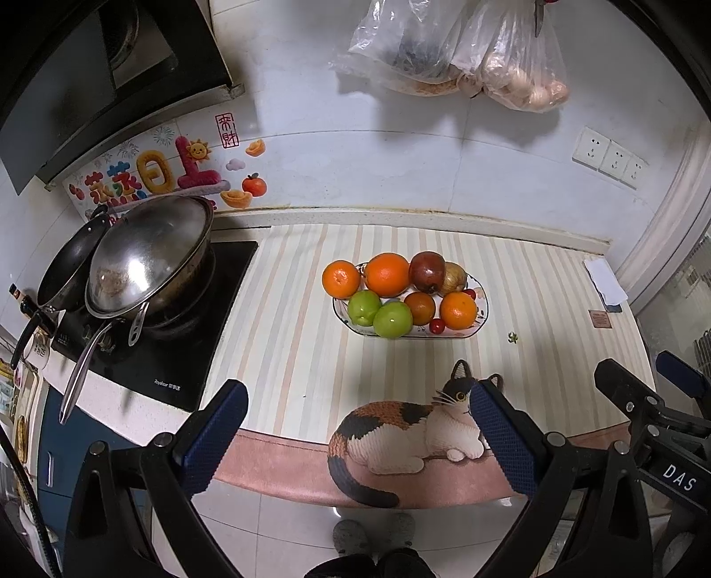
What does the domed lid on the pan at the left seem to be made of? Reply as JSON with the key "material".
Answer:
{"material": "metal"}
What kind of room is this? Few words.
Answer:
a home kitchen
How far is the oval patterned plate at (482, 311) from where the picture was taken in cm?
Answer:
45.2
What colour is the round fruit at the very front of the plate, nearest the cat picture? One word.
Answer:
green
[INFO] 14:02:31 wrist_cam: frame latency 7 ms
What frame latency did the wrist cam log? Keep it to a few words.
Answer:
7 ms
